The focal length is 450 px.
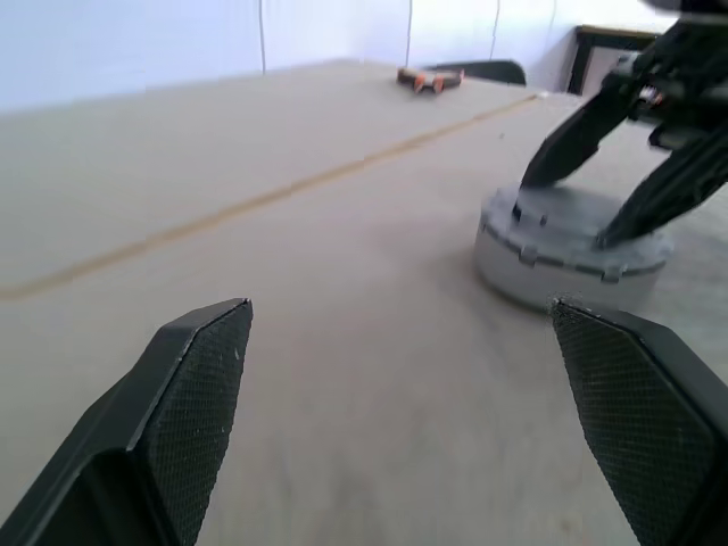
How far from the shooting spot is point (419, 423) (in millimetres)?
169

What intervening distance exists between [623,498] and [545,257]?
151 mm

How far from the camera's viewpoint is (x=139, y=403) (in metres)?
0.061

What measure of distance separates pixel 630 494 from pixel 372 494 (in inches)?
3.63

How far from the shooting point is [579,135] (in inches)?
9.36

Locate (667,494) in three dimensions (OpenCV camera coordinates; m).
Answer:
(0.043, 0.032, 0.064)

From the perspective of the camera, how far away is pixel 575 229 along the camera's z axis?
21.3 centimetres

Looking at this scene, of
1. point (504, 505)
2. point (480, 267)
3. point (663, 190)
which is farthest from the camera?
point (480, 267)

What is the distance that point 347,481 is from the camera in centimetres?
15.0

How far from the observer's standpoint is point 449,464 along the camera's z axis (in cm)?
15.5

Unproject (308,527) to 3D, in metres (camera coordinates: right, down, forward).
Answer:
(-0.018, 0.078, 0.136)

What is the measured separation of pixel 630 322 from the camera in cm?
7.8

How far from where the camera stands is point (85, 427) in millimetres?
59

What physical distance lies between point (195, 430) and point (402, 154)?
1.230 feet

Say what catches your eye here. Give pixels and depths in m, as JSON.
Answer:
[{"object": "lid", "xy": [569, 243], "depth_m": 0.214}, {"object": "motor housing", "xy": [535, 279], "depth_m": 0.219}]

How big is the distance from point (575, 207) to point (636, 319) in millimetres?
172

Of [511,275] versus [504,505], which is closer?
[504,505]

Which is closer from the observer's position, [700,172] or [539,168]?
[700,172]
